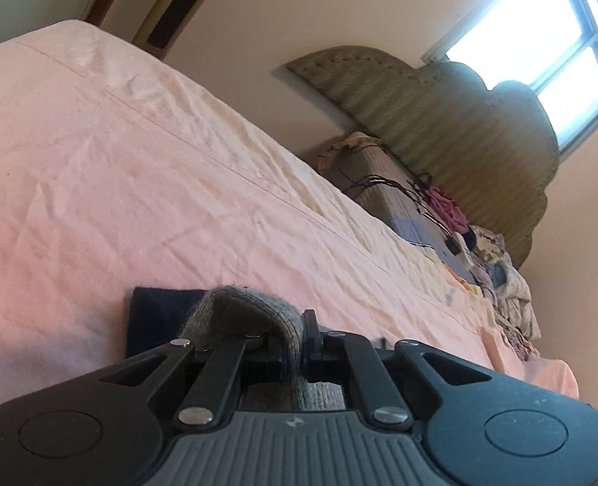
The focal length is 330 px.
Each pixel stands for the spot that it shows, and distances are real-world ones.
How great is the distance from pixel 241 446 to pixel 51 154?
0.848ft

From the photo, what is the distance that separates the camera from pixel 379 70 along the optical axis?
111.4 cm

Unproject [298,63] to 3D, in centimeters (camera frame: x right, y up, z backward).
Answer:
(0.1, 65.0, -107.8)

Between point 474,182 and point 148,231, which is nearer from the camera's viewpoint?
point 148,231

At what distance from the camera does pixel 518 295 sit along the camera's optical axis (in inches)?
47.91

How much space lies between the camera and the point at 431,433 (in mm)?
52

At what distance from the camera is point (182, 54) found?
1.014 m

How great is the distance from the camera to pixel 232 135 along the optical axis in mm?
426

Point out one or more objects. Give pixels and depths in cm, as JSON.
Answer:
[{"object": "olive ribbed headboard", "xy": [454, 120], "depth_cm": 126.3}, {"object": "bed sheet", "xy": [120, 174], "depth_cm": 24.7}]

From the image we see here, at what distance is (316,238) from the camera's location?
415 millimetres

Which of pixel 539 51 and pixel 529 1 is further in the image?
pixel 539 51

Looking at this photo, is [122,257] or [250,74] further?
[250,74]

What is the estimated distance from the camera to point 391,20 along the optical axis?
99.8 cm

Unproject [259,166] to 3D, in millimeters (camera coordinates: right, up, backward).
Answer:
(-52, 100, -426)

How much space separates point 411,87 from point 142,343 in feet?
4.299

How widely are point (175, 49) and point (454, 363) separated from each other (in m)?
1.274

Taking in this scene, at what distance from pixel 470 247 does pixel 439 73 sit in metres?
0.822

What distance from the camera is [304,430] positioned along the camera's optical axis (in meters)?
0.056
